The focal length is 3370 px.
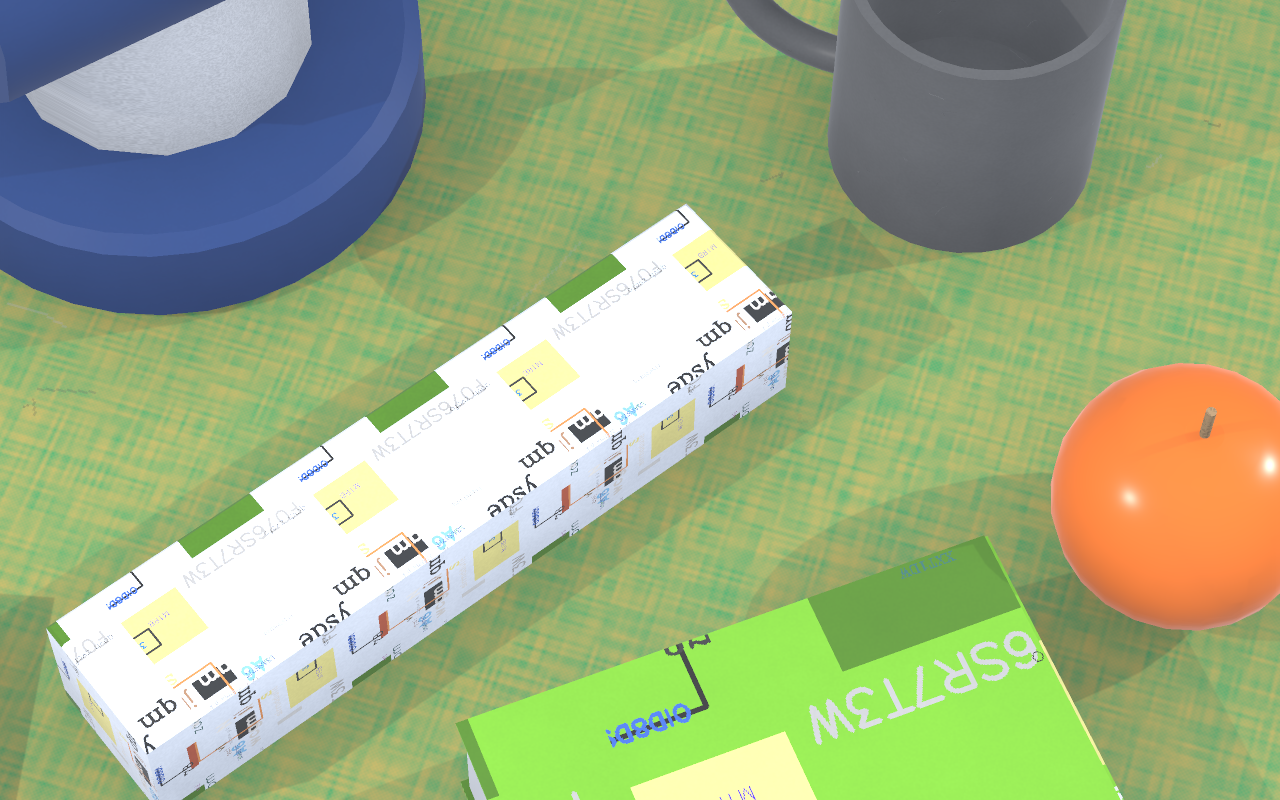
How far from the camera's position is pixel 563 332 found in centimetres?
82.1

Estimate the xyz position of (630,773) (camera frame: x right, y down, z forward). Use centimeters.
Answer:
(-0.2, 8.5, 76.5)

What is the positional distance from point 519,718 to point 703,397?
0.10 metres

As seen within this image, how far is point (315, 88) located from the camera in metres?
0.86

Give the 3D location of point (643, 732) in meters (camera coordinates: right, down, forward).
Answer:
(0.001, 0.076, 0.770)

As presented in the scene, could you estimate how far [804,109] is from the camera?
0.90m

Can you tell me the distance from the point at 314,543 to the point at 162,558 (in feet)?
0.12

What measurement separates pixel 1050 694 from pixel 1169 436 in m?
0.07

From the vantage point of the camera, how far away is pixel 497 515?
796mm

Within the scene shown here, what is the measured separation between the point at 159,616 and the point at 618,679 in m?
0.11

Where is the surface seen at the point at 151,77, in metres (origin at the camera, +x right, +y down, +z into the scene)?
(-0.119, -0.079, 0.821)

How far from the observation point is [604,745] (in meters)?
0.77

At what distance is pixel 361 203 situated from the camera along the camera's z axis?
86.3cm

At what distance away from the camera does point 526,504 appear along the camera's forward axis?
2.632 feet

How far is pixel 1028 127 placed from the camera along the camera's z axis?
32.80 inches

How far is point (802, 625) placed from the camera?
78.5 cm

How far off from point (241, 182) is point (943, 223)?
0.18m

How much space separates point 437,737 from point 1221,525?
0.19 m
